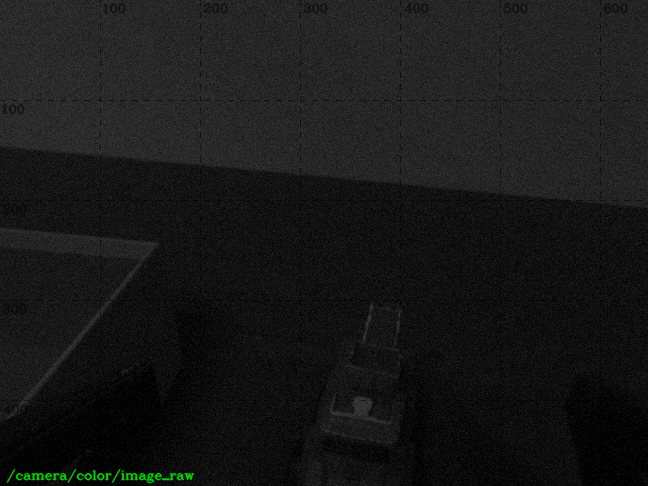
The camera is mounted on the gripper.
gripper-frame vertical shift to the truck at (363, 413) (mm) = 91 down
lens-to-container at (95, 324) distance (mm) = 203
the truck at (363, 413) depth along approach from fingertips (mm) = 84
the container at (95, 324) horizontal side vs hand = left
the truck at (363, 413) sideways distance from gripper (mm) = 2 right
